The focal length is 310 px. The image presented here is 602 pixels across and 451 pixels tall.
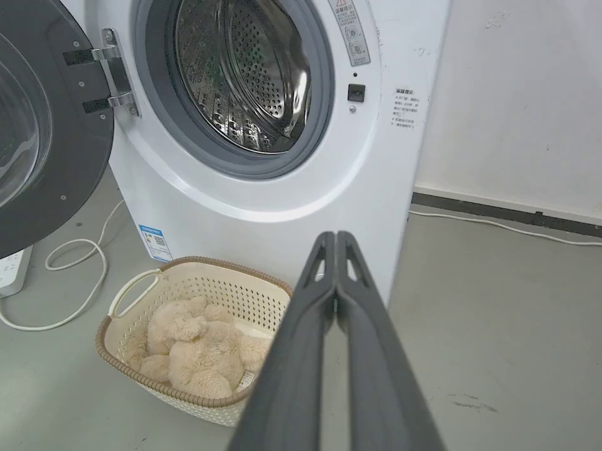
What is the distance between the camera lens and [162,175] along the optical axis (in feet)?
2.031

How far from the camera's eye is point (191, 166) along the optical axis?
60.0 centimetres

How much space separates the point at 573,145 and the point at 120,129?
3.516 feet

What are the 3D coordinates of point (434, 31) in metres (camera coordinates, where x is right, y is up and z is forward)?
(0.143, 0.208, 0.312)

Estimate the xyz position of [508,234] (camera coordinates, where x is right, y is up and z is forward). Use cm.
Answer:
(63.2, -2.8, 88.3)

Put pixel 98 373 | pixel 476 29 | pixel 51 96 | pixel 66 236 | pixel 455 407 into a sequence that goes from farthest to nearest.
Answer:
pixel 66 236, pixel 476 29, pixel 98 373, pixel 455 407, pixel 51 96

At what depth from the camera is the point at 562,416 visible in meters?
0.488

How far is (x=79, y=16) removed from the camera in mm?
483

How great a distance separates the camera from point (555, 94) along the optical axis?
70.1 centimetres

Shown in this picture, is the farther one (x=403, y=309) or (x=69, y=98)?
(x=403, y=309)

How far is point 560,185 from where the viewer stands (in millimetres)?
809

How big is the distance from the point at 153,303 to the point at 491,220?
0.955m

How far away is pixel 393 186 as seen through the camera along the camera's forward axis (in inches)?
17.04

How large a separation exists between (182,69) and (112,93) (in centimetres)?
12.5

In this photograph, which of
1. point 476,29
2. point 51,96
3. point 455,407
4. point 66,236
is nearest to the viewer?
point 51,96

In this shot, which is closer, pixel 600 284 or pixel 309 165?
pixel 309 165

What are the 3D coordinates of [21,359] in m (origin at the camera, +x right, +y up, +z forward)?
(-0.567, -0.274, 0.650)

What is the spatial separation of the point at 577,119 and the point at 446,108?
12.77 inches

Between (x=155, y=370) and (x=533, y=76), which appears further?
(x=533, y=76)

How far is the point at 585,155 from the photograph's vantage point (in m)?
0.741

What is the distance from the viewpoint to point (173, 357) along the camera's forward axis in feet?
1.758

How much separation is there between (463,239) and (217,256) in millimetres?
690

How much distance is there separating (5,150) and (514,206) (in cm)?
116.1
